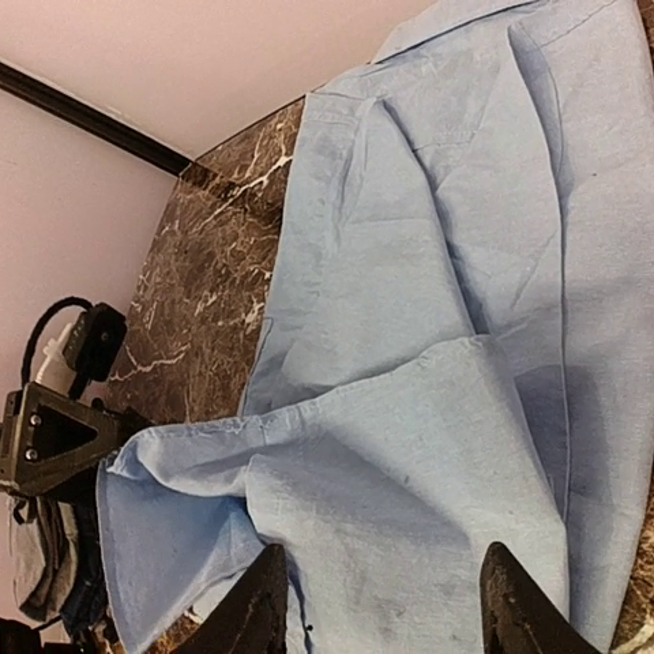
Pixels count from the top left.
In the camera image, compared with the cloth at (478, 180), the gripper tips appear lower.
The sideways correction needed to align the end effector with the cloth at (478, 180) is 4.9 centimetres right.
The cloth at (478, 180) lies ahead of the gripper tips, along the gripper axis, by 18.0 centimetres.
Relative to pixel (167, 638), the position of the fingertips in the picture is higher.
